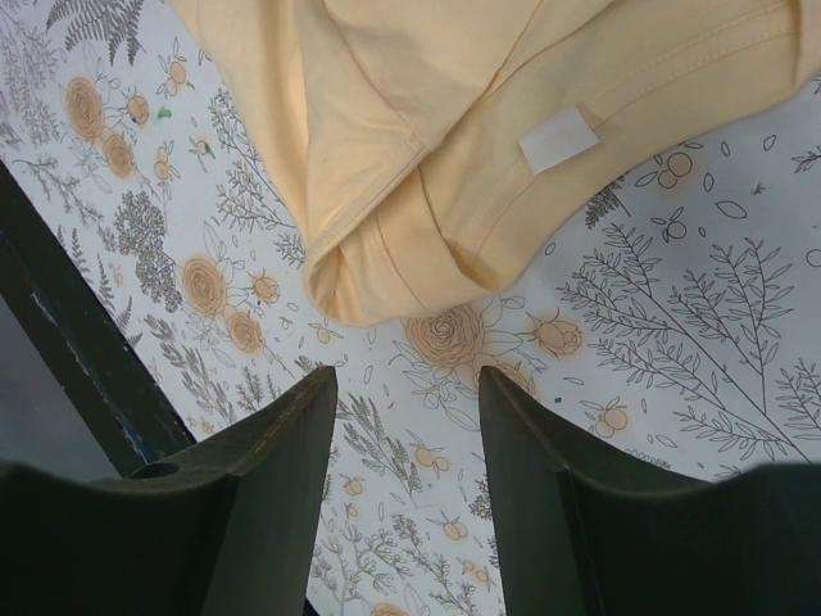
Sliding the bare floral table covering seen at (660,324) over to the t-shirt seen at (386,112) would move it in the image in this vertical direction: up.
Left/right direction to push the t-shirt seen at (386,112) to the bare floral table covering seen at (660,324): right.
